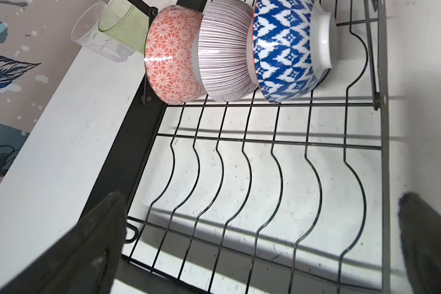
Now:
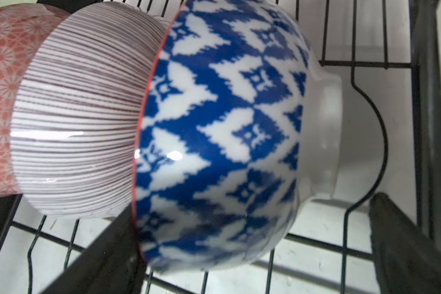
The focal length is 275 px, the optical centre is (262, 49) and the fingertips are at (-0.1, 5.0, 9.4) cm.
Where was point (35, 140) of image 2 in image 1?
[207, 53]
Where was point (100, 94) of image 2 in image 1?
[229, 33]
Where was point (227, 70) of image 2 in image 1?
[279, 16]
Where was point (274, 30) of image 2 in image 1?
out of view
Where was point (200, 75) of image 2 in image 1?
[270, 20]
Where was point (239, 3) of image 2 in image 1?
out of view
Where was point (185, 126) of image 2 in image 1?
[267, 37]
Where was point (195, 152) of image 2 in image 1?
[271, 44]
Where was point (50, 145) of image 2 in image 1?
[212, 55]
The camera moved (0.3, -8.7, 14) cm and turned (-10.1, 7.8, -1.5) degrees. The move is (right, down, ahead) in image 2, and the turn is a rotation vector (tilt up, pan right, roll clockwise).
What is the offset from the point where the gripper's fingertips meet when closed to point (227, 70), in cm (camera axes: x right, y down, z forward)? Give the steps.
Match in image 1: (279, 16)
Lens distortion: small, but non-square pixels can throw off triangulation
Depth by eye ≈ 8.3 cm
Right of the camera = (x - centre x) × depth / focal length = (227 - 262) × 8.3 / 275 = -1.1 cm
Down from the camera = (y - centre y) × depth / focal length = (70 - 49) × 8.3 / 275 = 0.6 cm
From the fingertips = (right, down, depth) - fingertips = (-1.1, 0.6, 8.3) - (-0.1, 5.0, 9.4) = (-1.0, -4.4, -1.1) cm
Between the fingers? no
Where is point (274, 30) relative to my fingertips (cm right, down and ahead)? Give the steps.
Match in image 1: out of view, so can't triangulate
Depth by eye ≈ 9.7 cm
Right of the camera = (x - centre x) × depth / focal length = (274 - 262) × 9.7 / 275 = 0.4 cm
Down from the camera = (y - centre y) × depth / focal length = (30 - 49) × 9.7 / 275 = -0.7 cm
From the fingertips = (right, down, depth) - fingertips = (0.4, -0.7, 9.7) - (-0.1, 5.0, 9.4) = (0.5, -5.7, 0.3) cm
Between the fingers? no
